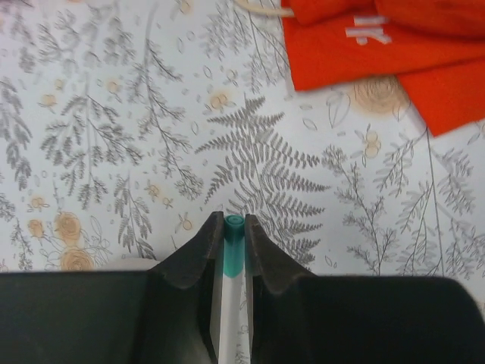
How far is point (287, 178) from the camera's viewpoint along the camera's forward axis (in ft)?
0.775

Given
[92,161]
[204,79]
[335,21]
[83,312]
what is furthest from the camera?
[92,161]

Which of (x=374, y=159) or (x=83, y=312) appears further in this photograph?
(x=374, y=159)

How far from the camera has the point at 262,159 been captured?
0.781 feet

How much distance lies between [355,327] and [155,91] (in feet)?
0.820

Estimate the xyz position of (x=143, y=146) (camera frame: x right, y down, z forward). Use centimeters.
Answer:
(-8.1, -3.3, 25.8)

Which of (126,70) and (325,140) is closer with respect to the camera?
(325,140)

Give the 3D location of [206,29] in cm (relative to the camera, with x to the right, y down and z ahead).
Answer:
(-2.3, -12.2, 23.2)

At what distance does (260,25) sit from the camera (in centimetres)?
22.3

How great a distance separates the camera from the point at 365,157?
0.222 m

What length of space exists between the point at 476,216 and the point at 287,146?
0.477 ft

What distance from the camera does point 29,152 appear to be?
0.930ft

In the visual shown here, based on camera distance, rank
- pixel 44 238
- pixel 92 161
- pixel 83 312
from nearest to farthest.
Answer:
pixel 83 312 → pixel 92 161 → pixel 44 238

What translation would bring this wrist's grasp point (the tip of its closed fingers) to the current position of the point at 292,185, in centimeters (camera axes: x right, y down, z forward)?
(4.6, -1.7, 8.7)

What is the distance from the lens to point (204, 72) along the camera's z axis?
237mm

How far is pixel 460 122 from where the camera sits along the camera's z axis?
196 mm

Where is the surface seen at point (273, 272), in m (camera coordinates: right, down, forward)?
(0.010, 0.023, 0.078)

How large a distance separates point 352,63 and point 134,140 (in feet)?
0.598

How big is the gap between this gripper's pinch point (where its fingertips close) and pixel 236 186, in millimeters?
98

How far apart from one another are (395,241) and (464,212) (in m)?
0.052

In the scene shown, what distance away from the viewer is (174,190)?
0.257 metres

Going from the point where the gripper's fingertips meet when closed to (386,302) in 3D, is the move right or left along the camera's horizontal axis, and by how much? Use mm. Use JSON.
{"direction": "right", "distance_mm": 18}

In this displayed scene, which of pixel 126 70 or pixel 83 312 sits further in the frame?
pixel 126 70

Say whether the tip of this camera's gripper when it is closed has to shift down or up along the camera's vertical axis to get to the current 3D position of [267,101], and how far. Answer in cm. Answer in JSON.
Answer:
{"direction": "up", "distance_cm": 8.3}

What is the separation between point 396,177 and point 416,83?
0.218ft

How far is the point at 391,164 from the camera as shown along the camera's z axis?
219 mm

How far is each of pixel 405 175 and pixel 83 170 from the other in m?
0.273
